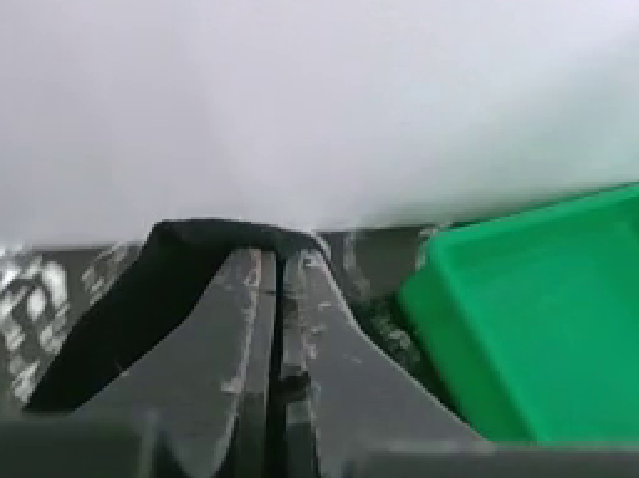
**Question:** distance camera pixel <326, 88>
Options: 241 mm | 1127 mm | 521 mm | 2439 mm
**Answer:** 521 mm

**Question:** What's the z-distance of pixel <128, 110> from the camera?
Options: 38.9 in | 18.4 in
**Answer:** 18.4 in

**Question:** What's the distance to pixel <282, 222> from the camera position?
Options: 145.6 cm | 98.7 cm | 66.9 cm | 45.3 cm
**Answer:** 66.9 cm

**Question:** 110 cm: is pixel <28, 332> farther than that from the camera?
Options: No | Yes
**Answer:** No

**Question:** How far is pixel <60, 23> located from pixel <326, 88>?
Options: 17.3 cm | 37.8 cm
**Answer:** 17.3 cm

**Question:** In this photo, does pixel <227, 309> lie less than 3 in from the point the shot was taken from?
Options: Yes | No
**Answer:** No

